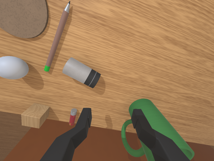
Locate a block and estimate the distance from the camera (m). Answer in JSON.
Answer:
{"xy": [35, 115], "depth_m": 0.170}

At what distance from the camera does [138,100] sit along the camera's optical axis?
0.20m

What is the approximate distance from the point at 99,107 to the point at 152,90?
14.3 cm

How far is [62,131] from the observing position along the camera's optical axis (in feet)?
1.67

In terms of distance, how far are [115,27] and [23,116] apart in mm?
254

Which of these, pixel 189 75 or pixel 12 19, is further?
pixel 189 75

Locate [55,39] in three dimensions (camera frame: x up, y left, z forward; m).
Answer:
(0.069, 0.088, 0.133)

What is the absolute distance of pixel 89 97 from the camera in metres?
0.20

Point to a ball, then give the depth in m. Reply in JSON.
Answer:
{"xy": [12, 67], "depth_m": 0.125}

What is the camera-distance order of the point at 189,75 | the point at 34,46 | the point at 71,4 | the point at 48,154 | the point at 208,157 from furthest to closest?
the point at 208,157
the point at 189,75
the point at 34,46
the point at 71,4
the point at 48,154

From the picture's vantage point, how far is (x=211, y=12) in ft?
0.44

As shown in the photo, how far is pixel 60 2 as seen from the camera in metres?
0.12

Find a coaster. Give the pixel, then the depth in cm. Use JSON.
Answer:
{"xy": [24, 17], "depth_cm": 12.2}

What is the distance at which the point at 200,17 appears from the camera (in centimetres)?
13.6

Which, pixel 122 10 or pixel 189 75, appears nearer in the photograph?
pixel 122 10

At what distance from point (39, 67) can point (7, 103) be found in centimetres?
13.7

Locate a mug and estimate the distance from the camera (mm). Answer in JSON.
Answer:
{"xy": [156, 125], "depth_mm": 140}

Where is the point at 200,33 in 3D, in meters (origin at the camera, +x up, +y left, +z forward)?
(0.088, -0.174, 0.147)

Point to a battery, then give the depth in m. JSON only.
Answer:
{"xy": [81, 72], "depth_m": 0.135}

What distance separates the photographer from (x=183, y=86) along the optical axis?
195mm

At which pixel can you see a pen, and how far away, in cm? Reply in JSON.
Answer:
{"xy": [57, 37], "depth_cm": 13.2}

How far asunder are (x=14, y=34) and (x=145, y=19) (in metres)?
0.22

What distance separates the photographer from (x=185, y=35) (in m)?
0.15
